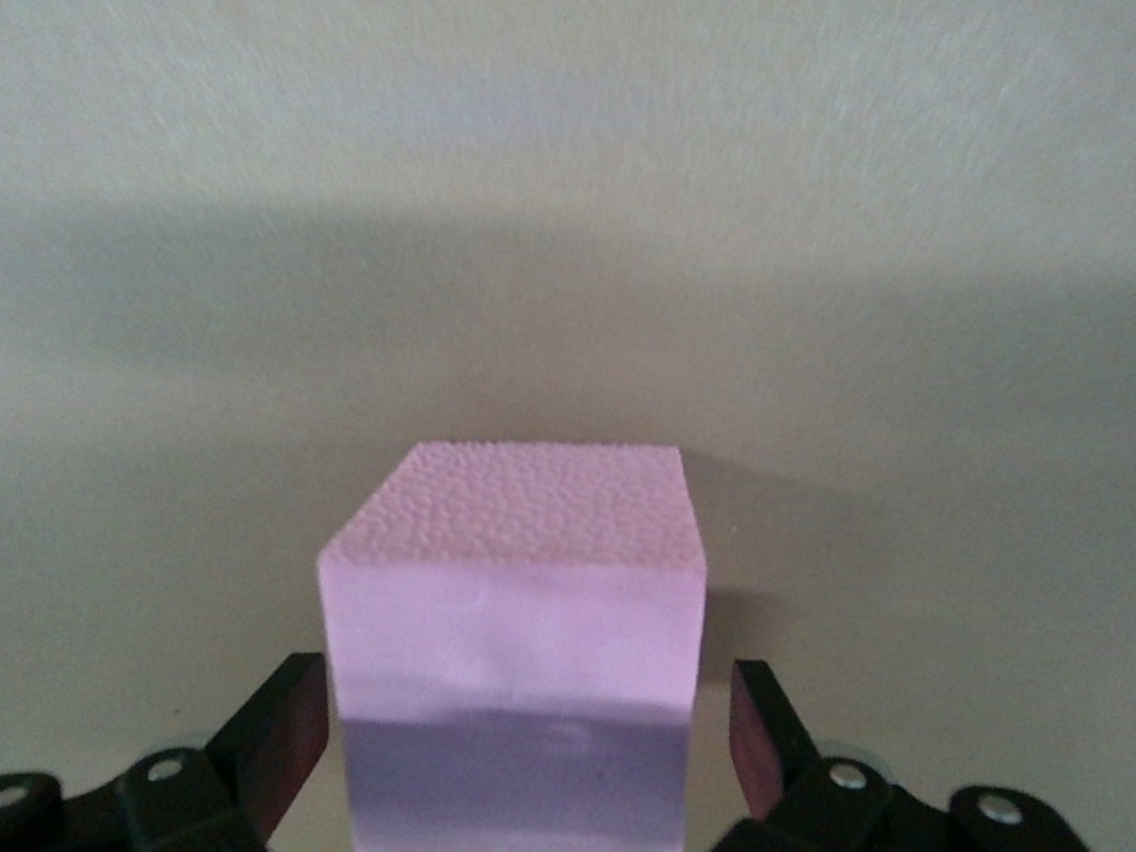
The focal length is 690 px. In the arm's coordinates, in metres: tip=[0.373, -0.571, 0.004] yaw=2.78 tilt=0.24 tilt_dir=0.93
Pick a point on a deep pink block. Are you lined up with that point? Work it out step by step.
Deep pink block: pixel (515, 590)
Where the gripper would land: (536, 659)
Error right in the picture ≈ 0.007 m (as if seen from straight overhead; perspective puts the point's pixel left of the landing spot)
Error up in the picture ≈ 0.056 m
Picture right, in the arm's axes = (cos(yaw), sin(yaw)) = (cos(2.78), sin(2.78)) = (-0.935, 0.354)
Picture up, in the arm's axes = (-sin(yaw), cos(yaw)) = (-0.354, -0.935)
Move = error right × picture right + error up × picture up = 0.007 × (-0.935, 0.354) + 0.056 × (-0.354, -0.935) = (-0.026, -0.050) m
New position = tip + move = (0.373, -0.571) + (-0.026, -0.050) = (0.347, -0.621) m
Length of the move = √((-0.026)² + (-0.050)²) = 0.056 m
Lined up (within 0.02 m)? 0.056 ≥ 0.02, so no
